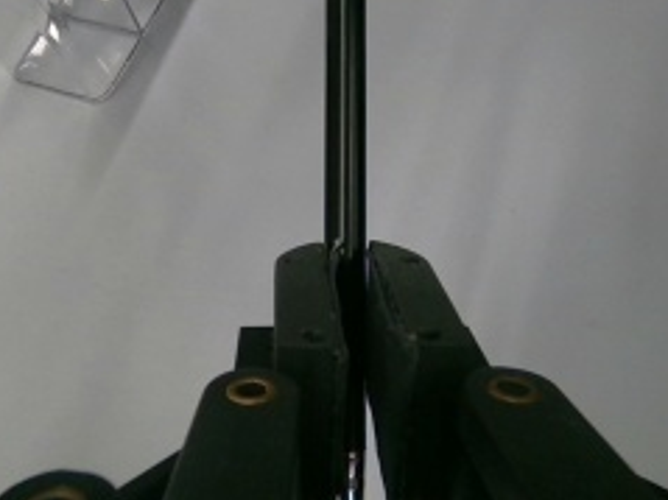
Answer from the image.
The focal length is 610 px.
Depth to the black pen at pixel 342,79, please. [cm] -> 9.3cm
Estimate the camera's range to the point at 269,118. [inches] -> 10.8in
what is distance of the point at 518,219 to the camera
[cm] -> 24.8cm
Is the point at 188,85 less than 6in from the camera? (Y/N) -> N
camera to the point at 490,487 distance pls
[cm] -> 6.3cm
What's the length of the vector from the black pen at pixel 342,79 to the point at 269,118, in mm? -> 188mm
